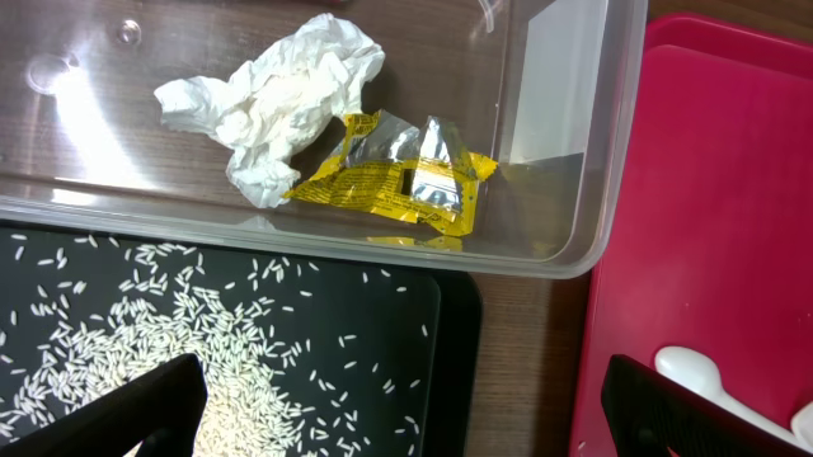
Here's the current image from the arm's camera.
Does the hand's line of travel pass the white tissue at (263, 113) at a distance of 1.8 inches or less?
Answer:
nope
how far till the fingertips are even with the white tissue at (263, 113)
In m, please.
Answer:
around 0.126 metres
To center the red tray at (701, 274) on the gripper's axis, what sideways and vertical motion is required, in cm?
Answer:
20.2 centimetres right, then 7.8 centimetres down
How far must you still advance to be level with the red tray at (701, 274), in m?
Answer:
around 0.167 metres
